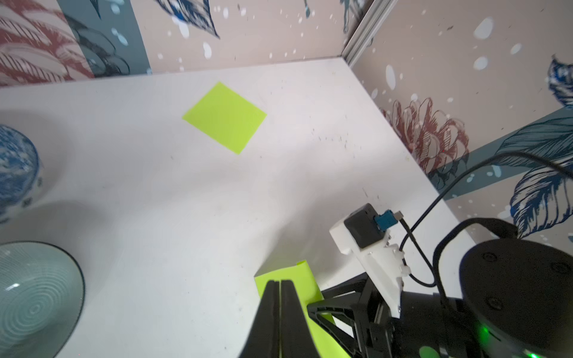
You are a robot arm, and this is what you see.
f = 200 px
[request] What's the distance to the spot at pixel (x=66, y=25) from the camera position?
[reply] It's 28.7 centimeters away.
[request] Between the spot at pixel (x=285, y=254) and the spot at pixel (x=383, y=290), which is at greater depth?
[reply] The farther one is the spot at pixel (x=285, y=254).
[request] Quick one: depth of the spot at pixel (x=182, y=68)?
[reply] Somewhere near 41.8 centimeters.
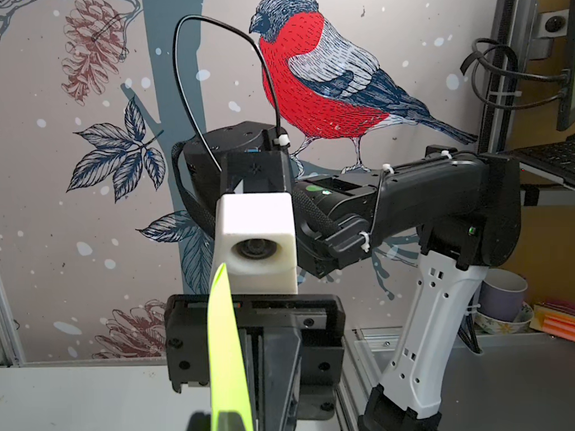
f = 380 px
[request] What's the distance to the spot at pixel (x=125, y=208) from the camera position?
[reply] It's 71.6 centimeters away.
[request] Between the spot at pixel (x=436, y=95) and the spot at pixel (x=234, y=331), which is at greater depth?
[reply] The farther one is the spot at pixel (x=436, y=95).
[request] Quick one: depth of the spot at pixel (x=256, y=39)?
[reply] Somewhere near 64.9 centimeters.
